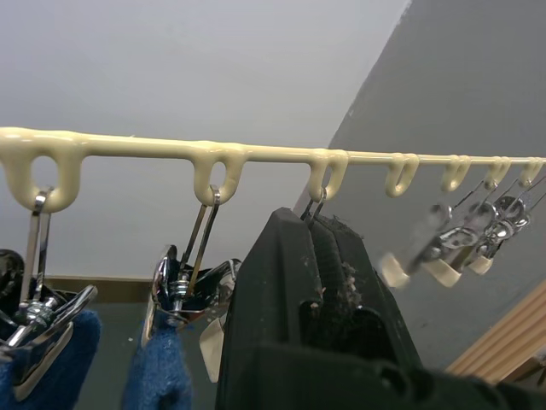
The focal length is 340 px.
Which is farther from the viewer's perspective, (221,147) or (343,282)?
(221,147)

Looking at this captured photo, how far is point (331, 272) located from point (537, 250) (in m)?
0.547

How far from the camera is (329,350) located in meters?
0.065

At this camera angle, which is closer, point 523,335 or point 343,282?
point 343,282

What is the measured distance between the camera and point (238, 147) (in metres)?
0.104

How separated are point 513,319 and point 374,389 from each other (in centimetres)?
50.5

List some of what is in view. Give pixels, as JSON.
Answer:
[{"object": "blue sock", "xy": [158, 375]}]

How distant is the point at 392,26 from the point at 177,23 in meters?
0.549

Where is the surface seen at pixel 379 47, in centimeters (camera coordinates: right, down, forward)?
(28.4, -41.5, 87.7)

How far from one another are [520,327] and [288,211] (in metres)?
0.473

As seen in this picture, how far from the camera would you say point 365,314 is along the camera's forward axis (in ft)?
0.211

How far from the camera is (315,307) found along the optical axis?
0.064m

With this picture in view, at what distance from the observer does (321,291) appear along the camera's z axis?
66 mm

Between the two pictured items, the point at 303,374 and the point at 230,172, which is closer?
the point at 303,374

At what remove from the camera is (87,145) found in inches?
3.47

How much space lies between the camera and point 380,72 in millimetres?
868

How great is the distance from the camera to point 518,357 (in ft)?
1.341

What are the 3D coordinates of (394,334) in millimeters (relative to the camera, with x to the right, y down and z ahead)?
(23, 24, 62)
